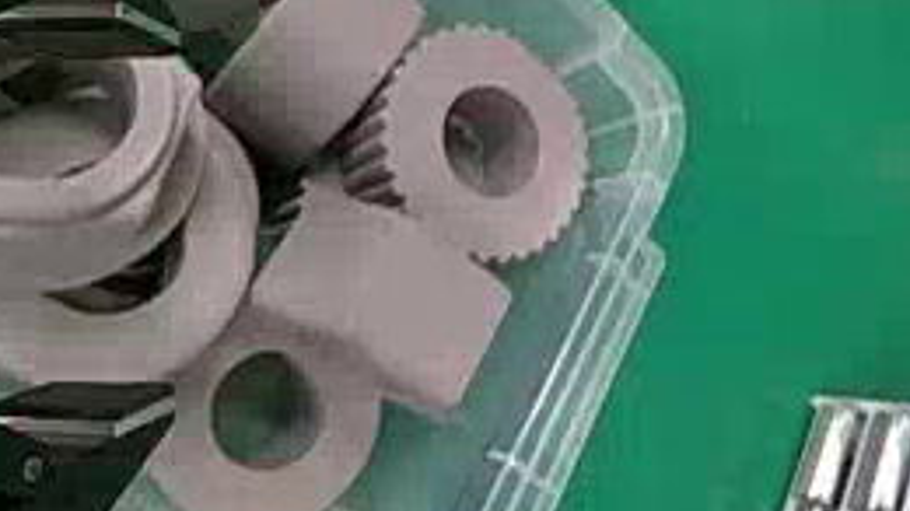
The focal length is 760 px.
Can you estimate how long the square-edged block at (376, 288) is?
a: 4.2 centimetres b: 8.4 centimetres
b
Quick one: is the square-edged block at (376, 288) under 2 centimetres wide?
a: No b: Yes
a
